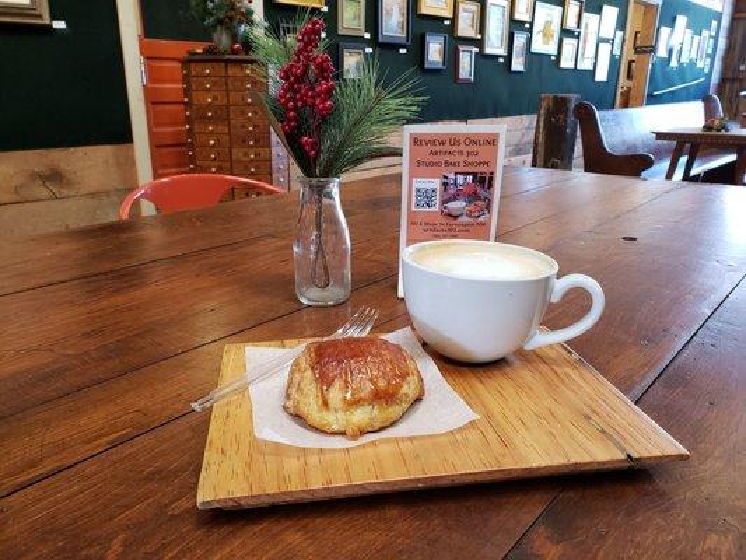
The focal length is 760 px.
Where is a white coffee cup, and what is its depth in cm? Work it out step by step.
Pixel: (487, 297)
Edges: (405, 289), (602, 310)
Size in the image = sqrt((602 - 405)**2 + (310 - 289)**2) = 198 px
Actual size ~ 14.9 cm
Distance from the camera = focal length * actual size / size in the image = 760 * 14.9 / 198 = 57.2 cm
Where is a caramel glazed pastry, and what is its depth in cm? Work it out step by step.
Pixel: (352, 385)
Edges: (286, 391), (421, 378)
Size in the image = sqrt((421 - 286)**2 + (391 - 378)**2) = 136 px
Actual size ~ 9.1 cm
Distance from the camera = focal length * actual size / size in the image = 760 * 9.1 / 136 = 50.9 cm
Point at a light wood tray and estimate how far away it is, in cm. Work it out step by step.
Pixel: (491, 445)
Edges: (202, 466), (647, 416)
Size in the image = sqrt((647 - 202)**2 + (466 - 416)**2) = 448 px
Actual size ~ 28.7 cm
Distance from the camera = focal length * actual size / size in the image = 760 * 28.7 / 448 = 48.7 cm
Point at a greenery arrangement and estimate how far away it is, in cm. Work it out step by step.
Pixel: (331, 104)
Edges: (249, 34), (399, 153)
Size in the image = sqrt((399 - 249)**2 + (153 - 34)**2) = 191 px
Actual size ~ 17.1 cm
Distance from the camera = focal length * actual size / size in the image = 760 * 17.1 / 191 = 68.0 cm
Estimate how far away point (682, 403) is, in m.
0.57
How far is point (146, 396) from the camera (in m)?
0.57
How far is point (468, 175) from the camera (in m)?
0.74
